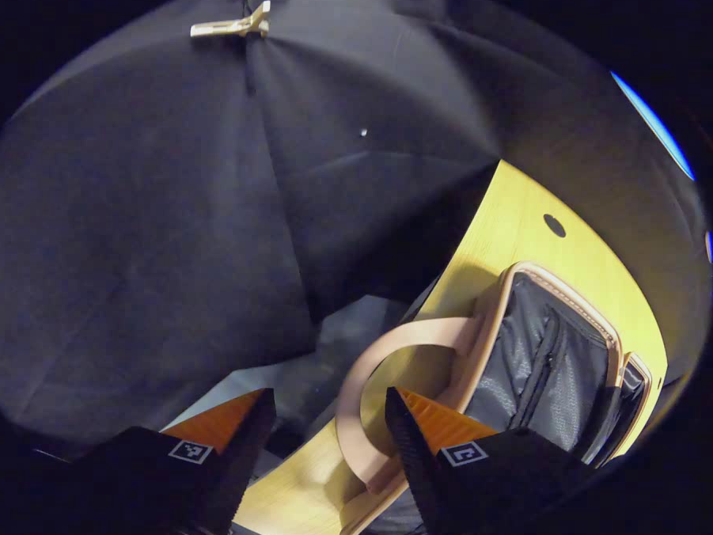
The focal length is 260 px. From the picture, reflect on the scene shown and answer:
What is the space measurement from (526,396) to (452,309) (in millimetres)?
120

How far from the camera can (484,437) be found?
0.07 meters

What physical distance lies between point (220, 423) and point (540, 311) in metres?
0.26

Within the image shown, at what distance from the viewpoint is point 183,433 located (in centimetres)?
6.2

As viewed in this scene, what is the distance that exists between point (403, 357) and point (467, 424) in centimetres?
11.7

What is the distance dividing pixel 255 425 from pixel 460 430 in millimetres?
95

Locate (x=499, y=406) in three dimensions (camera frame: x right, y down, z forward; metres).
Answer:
(0.118, 0.122, 0.149)

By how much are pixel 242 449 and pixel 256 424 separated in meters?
0.03

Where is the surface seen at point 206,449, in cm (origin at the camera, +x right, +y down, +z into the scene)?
(-4.9, 7.1, 5.3)

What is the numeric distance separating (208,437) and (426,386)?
176 millimetres

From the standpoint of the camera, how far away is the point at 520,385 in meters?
0.16

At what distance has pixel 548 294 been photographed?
198 mm

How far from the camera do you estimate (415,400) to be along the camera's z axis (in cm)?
11.8

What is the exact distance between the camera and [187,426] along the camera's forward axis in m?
0.07

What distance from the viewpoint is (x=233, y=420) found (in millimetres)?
84

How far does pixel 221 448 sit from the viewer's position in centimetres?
5.9

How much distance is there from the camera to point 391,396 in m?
0.13

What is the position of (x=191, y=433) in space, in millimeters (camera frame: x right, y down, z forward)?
(-64, 75, 64)
